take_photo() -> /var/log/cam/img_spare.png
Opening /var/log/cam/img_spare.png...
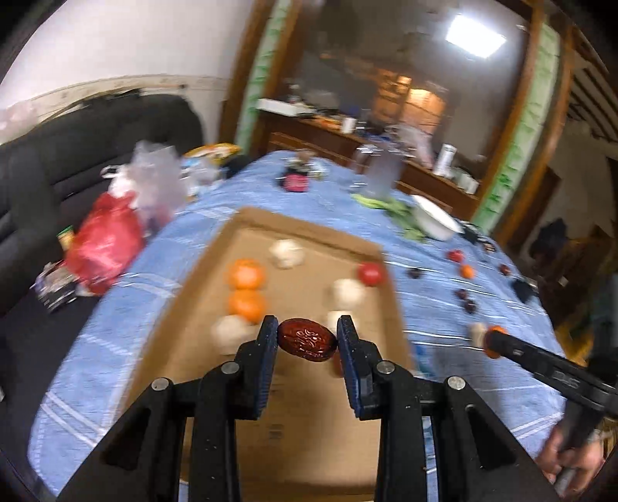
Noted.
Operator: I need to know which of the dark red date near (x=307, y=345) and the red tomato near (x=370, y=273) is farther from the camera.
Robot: The red tomato is more distant.
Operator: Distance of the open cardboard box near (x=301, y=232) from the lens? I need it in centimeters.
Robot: 31.7 centimetres or so.
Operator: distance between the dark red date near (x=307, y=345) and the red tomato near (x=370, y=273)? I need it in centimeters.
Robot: It's about 20.1 centimetres.
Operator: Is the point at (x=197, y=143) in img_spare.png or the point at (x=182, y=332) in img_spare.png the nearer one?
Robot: It looks like the point at (x=182, y=332) in img_spare.png is nearer.
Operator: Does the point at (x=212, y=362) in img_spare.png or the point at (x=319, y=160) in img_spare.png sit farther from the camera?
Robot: I'd go with the point at (x=319, y=160) in img_spare.png.
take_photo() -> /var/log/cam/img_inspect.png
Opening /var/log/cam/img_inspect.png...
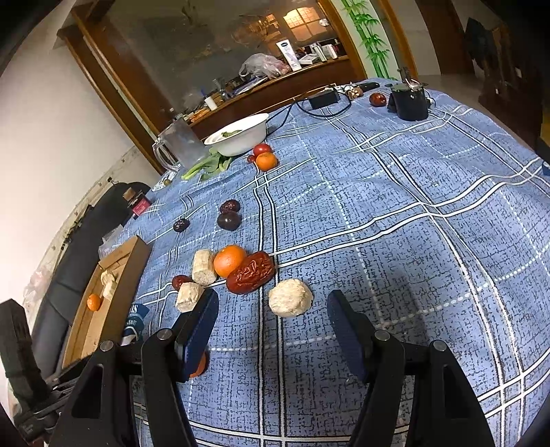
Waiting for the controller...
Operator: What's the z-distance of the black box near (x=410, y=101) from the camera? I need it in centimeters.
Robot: Roughly 21.5 centimetres.
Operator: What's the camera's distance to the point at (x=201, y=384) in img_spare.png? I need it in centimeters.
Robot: About 6.5 centimetres from the camera.
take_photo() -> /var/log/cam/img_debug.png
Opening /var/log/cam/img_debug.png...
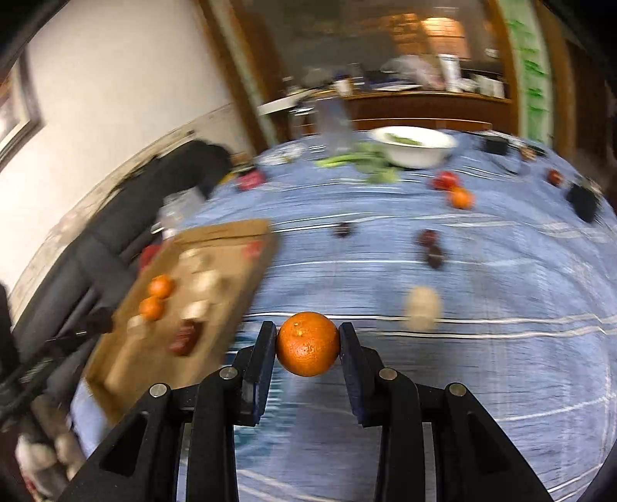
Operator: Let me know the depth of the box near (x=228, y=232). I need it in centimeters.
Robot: Depth: 33.3 centimetres.
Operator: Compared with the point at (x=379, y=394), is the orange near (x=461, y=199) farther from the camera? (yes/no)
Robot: yes
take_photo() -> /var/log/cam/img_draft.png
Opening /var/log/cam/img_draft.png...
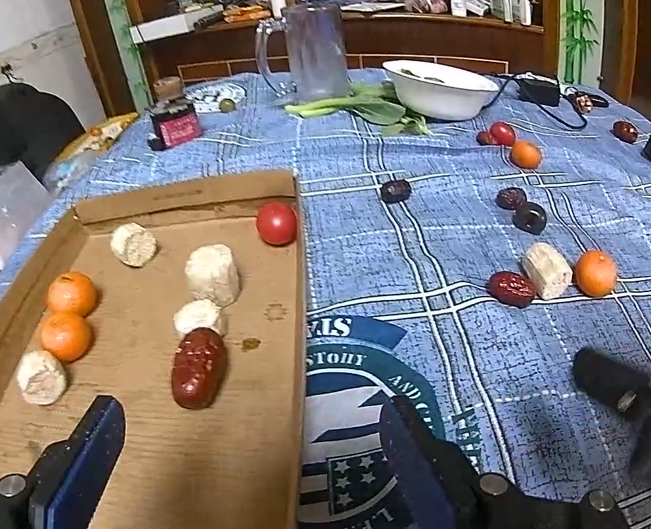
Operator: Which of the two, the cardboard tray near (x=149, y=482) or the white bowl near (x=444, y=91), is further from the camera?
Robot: It would be the white bowl.
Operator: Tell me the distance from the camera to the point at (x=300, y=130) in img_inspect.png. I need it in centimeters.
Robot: Somewhere near 37.6 centimetres.
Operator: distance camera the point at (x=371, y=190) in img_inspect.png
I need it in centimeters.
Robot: It's 18.5 centimetres away.
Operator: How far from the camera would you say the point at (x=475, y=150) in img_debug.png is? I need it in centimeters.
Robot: That's 36.6 centimetres.
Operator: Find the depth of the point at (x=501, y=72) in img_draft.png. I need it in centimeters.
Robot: It's 93.6 centimetres away.
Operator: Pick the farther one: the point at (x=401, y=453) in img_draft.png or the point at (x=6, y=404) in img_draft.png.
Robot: Looks like the point at (x=6, y=404) in img_draft.png.
